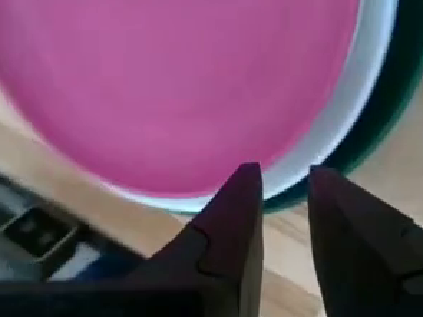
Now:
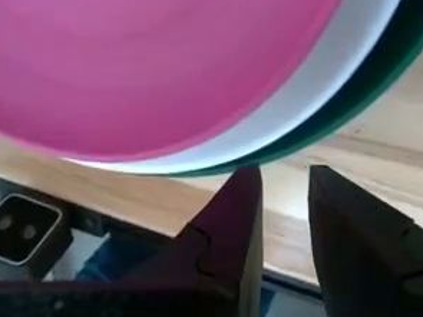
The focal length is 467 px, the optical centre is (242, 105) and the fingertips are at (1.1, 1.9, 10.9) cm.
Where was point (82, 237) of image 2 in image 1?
[84, 251]
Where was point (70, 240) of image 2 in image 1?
[74, 252]
